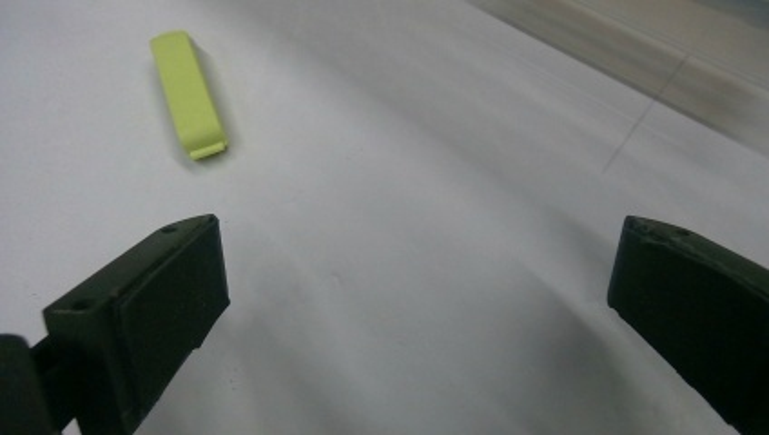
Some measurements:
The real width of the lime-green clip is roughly 0.6 in.
